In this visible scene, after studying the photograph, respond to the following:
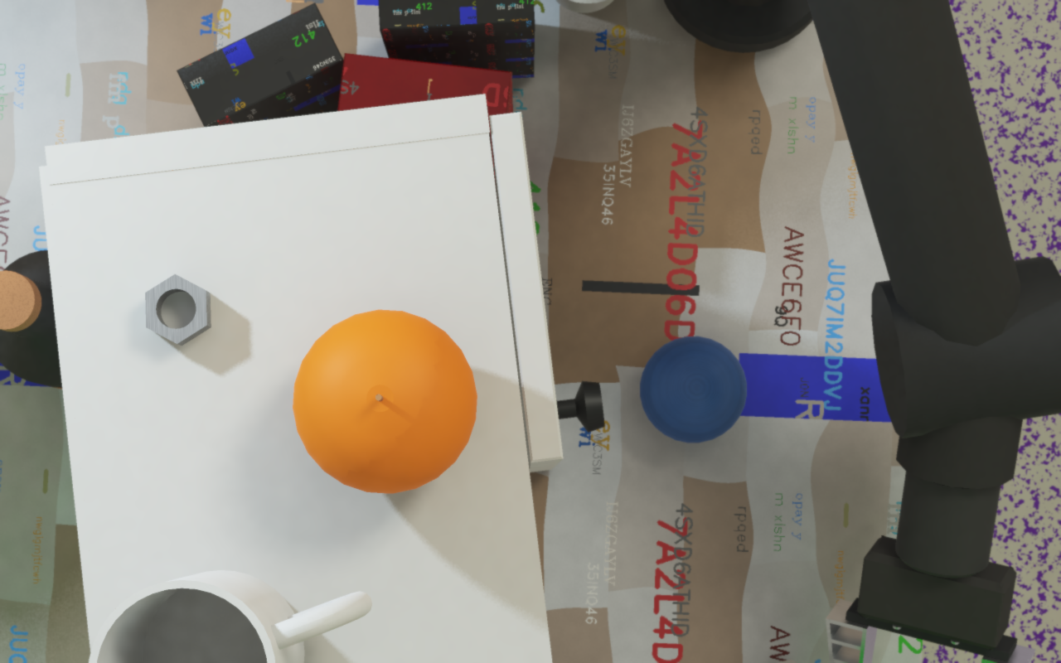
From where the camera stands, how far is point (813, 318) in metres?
1.480

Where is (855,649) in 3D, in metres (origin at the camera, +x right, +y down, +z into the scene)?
(0.190, 0.187, 1.359)

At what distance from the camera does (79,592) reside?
1.467 meters

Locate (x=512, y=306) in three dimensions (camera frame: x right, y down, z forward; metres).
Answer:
(-0.008, -0.011, 0.989)

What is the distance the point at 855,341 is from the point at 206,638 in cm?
62.3

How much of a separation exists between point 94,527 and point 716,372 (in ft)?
1.734

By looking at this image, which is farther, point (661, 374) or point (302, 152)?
point (661, 374)

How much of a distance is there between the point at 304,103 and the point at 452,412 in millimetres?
501

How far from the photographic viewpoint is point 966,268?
119.6cm

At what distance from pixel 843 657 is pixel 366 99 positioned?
0.424m

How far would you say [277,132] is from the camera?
3.259ft

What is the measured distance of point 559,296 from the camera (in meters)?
1.481

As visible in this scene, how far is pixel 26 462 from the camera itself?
1473mm

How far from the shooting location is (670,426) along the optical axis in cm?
142.4

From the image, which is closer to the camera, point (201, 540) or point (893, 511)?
point (201, 540)

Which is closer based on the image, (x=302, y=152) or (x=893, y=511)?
(x=302, y=152)

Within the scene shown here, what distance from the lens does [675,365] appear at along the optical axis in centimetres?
141.6
